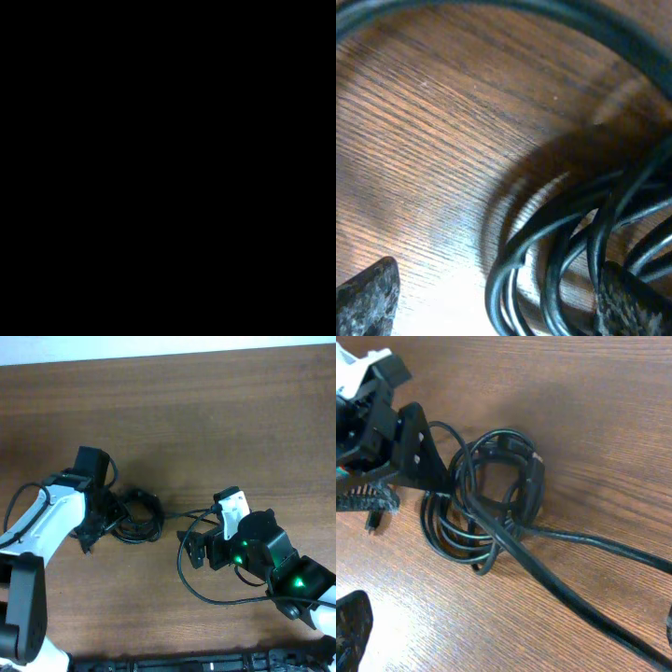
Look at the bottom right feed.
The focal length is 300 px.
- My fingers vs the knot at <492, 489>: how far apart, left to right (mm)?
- The left-right offset of the knot at <492, 489> with respect to the end effector is 30 mm left.
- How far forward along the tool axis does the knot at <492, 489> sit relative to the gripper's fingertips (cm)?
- The remaining forward travel before the fingers are even with the knot at <492, 489> is 19.7 cm.
